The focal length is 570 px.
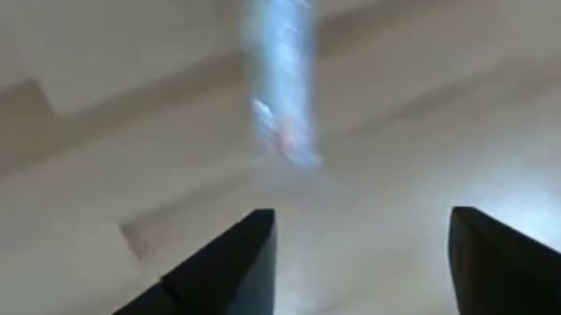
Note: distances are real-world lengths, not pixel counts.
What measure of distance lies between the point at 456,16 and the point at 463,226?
12.1cm

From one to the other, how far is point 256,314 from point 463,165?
0.167 meters

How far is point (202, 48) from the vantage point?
0.173 m

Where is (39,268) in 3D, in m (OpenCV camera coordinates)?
(-0.078, 0.036, 0.192)

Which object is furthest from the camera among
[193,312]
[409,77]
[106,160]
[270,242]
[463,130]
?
[463,130]

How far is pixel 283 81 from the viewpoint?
18.7 centimetres

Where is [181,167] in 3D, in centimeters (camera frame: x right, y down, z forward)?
(-3.2, 0.3, 19.1)

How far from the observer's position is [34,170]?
175 mm

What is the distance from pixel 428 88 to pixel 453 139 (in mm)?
28

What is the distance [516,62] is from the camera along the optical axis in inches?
8.46

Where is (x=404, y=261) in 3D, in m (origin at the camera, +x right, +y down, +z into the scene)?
(0.055, 0.046, 0.249)

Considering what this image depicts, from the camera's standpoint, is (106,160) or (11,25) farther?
(106,160)

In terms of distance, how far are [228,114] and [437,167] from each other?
92 millimetres

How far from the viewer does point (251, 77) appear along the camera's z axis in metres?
0.183

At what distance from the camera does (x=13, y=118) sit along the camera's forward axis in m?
0.166

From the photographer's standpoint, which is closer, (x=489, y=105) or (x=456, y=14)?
(x=456, y=14)

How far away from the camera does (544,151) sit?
9.61 inches

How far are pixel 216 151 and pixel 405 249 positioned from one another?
0.333ft

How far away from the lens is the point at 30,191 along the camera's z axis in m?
0.178

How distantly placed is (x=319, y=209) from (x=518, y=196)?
9.9 cm

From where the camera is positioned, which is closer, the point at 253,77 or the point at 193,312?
the point at 193,312

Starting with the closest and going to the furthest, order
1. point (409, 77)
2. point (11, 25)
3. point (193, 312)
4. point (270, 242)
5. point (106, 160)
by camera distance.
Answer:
point (193, 312)
point (270, 242)
point (11, 25)
point (106, 160)
point (409, 77)

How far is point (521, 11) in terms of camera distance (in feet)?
0.668
